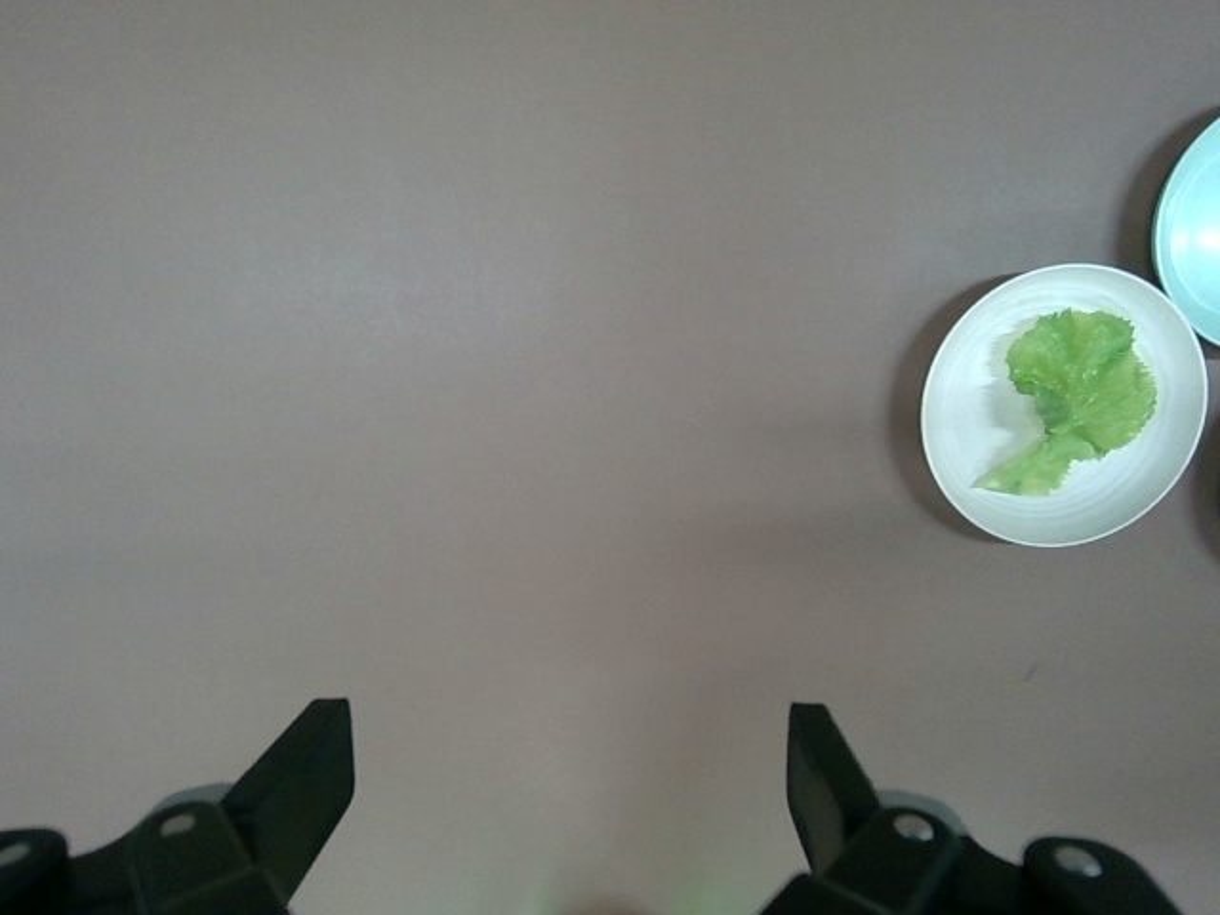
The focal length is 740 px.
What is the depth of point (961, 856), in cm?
10.2
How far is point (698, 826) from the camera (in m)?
0.679
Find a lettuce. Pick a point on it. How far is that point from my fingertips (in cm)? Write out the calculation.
Where the fingertips would meet: at (569, 745), depth ≈ 16.4 cm
Lettuce: at (1076, 389), depth ≈ 59.2 cm
Ahead = object depth - fingertip depth = 59.2 - 16.4 = 42.8 cm
Right of the fingertips ≈ 38.2 cm
Down from the fingertips ≈ -12.4 cm
Total distance = sqrt(ahead^2 + right^2 + down^2) = sqrt(42.8^2 + 38.2^2 + (-12.4)^2) = 58.7 cm
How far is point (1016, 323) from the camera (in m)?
0.592
